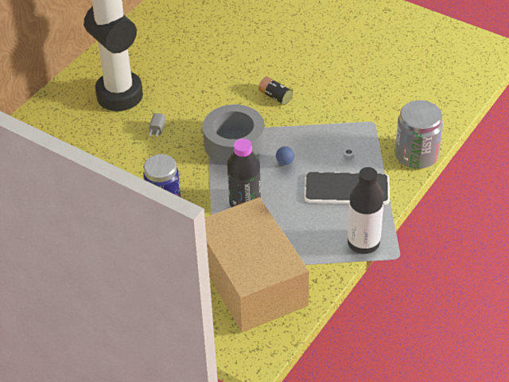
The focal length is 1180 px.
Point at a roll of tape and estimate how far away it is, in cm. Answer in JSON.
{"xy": [231, 122], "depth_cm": 222.6}
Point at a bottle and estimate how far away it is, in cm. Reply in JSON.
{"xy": [243, 173], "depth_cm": 202.2}
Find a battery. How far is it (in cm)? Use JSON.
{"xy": [275, 90], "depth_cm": 227.4}
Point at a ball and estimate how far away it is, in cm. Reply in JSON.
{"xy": [285, 155], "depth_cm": 214.8}
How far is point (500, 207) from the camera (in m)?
3.08
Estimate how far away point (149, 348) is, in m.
1.62
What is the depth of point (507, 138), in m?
3.26
